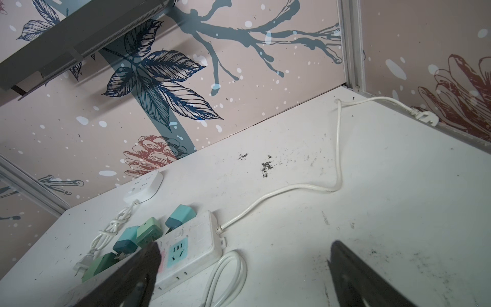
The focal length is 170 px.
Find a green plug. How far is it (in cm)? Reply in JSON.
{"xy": [149, 231], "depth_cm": 34.3}
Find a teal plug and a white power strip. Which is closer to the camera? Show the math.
Teal plug: at (183, 213), depth ≈ 34.0 cm
White power strip: at (190, 246), depth ≈ 26.6 cm
Comparison: 26.6 < 34.0
Closer to the camera: white power strip
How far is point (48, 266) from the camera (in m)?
0.443
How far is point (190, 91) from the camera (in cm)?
55.5
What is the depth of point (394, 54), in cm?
37.6
